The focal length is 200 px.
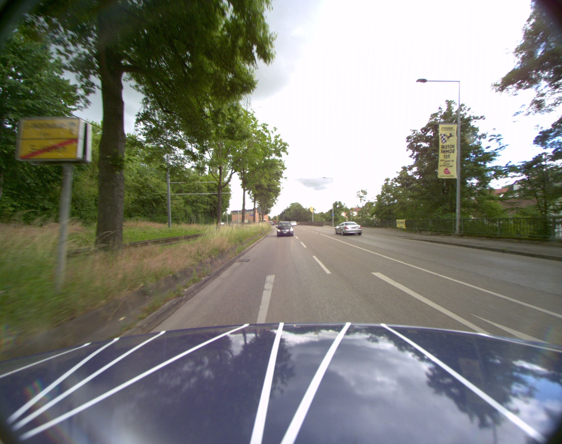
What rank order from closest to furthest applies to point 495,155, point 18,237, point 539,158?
point 539,158
point 18,237
point 495,155

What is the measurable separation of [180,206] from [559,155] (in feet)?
124

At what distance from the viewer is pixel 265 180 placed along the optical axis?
2790 cm

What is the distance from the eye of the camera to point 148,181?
28.0m

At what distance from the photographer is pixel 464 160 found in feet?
53.1

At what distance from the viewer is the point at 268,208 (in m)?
50.8

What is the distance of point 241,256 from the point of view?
9.20m

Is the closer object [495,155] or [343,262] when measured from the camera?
[343,262]

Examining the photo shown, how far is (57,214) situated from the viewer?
15378mm

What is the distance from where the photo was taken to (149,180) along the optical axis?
25488 millimetres

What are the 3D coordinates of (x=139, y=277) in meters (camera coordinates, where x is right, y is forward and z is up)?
(-2.77, 3.83, -1.04)

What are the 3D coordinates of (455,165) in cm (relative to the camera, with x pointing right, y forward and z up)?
(1167, 1326, 393)

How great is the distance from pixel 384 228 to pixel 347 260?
23067mm

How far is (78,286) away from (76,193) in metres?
20.1

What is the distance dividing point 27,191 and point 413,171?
98.9ft

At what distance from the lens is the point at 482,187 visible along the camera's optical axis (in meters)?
15.9

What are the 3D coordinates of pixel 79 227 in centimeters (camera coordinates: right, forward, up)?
(-1695, 1653, -32)

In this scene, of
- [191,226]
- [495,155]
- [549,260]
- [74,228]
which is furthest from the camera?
[191,226]

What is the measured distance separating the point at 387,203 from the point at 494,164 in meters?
14.0

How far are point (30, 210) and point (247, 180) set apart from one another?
1700cm

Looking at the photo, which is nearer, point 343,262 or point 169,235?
point 343,262

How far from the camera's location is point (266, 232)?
1075 inches

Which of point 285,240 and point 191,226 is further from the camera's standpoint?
point 191,226
